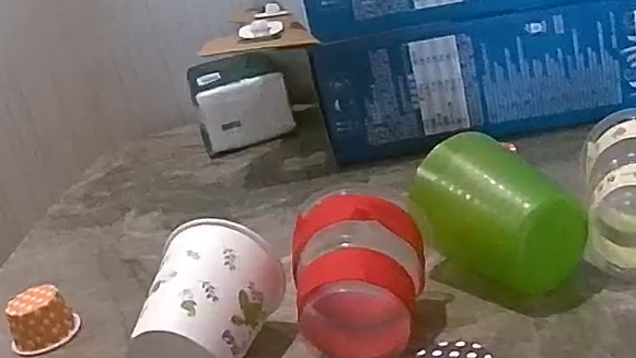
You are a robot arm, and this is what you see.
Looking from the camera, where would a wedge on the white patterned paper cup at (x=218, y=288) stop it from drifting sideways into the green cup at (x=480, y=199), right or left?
right
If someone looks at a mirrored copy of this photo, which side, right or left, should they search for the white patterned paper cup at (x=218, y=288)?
right
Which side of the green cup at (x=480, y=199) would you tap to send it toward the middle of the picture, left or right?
right
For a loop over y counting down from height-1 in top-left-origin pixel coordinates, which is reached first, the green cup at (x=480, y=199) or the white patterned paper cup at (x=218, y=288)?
the white patterned paper cup
